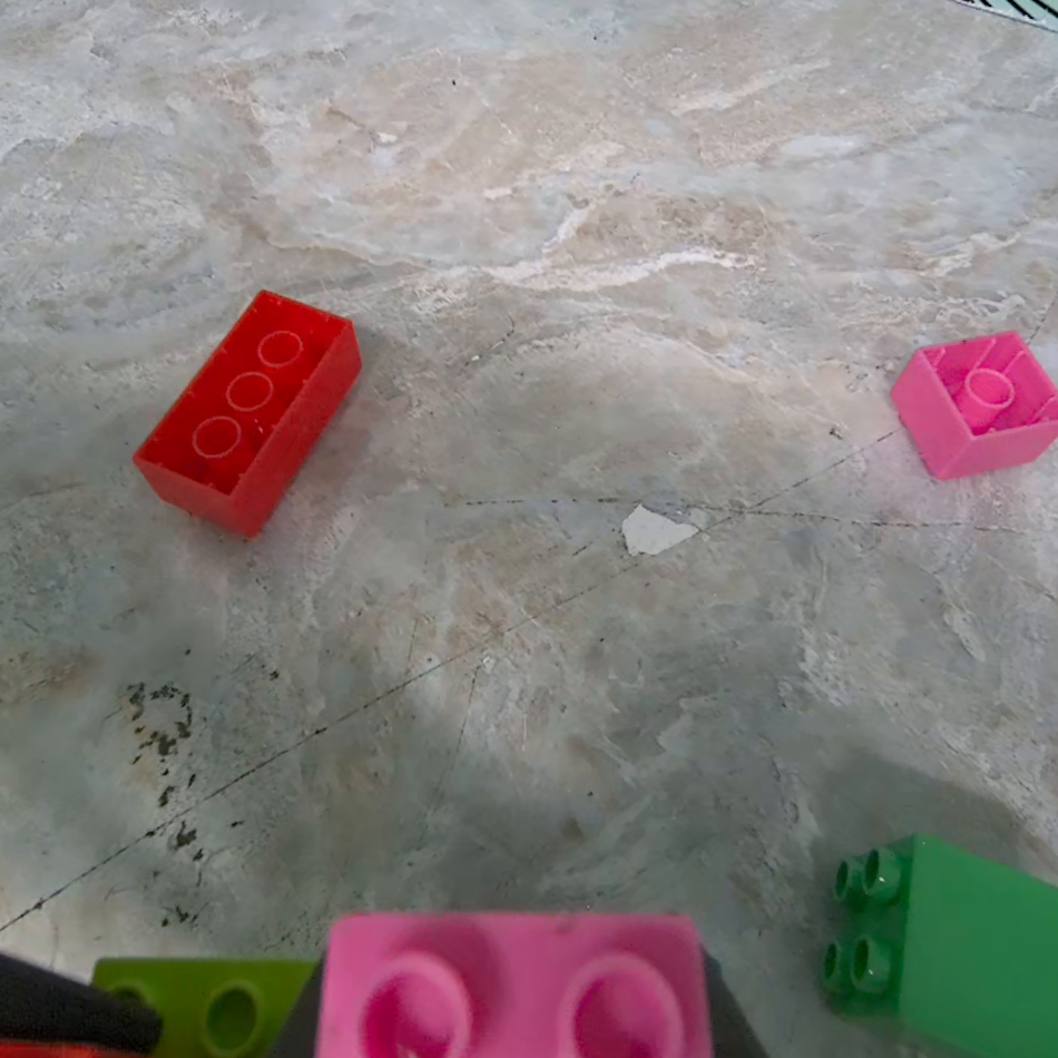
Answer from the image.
Wiping the photo from its right edge toward its left edge, which gets reached sooner, the red lego brick at x=221, y=459 or the pink brick at x=517, y=1057?

the pink brick

In image terms, which way, right or left, should the gripper shift to go from the pink brick at x=517, y=1057 over to the red lego brick at x=221, y=459?

left

